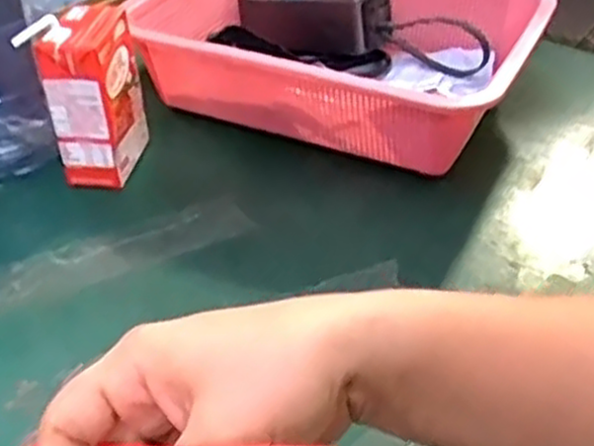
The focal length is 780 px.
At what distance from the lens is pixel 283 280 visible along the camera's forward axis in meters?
0.478

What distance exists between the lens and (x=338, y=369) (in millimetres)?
271

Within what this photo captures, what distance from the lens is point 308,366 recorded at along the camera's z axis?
26.7 cm

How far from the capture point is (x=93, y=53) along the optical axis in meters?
0.488

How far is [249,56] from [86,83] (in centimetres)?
11.1

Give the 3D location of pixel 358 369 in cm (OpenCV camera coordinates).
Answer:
(2.1, 5.1, 27.2)

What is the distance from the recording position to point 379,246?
49.2 cm

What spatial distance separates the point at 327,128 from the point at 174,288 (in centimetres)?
16.7

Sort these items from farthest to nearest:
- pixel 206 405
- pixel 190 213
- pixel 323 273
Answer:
pixel 190 213, pixel 323 273, pixel 206 405

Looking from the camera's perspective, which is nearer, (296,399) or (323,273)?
(296,399)

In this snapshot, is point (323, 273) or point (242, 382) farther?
point (323, 273)

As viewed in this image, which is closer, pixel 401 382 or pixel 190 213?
pixel 401 382

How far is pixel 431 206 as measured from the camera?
20.76 inches

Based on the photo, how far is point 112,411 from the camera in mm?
272

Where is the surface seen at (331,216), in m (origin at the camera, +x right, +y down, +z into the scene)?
(0.023, -0.005, 0.518)

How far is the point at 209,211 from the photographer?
20.83 inches

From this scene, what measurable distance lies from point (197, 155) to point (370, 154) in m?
0.128

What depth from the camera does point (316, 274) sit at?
1.576 ft

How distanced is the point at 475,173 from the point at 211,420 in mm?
345

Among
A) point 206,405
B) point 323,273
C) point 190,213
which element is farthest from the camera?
point 190,213

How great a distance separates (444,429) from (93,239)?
290 millimetres

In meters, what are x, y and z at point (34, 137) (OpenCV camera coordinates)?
(-0.196, -0.063, 0.588)

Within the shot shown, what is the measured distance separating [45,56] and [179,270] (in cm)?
15.8
